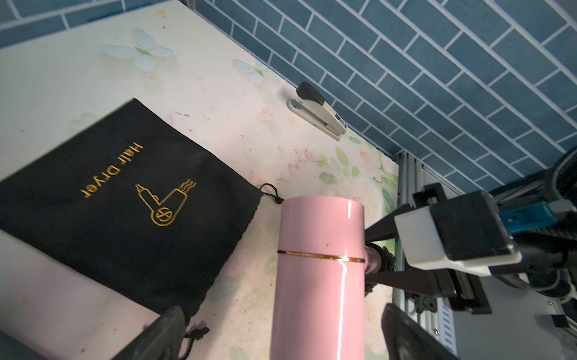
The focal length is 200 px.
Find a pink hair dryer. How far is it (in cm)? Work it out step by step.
Location: (325, 260)
Endpoints: (276, 276), (364, 283)
Span in the image = √((364 - 276)² + (283 - 276)²) = 88 px
Actual span ≈ 6.5 cm
Distance = focal length · actual span / span in the image = 200 · 6.5 / 88 = 14.8 cm
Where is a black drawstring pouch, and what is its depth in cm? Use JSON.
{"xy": [129, 203], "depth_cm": 25.4}
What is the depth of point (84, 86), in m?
0.305
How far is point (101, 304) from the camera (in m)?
0.213
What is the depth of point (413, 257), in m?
0.129
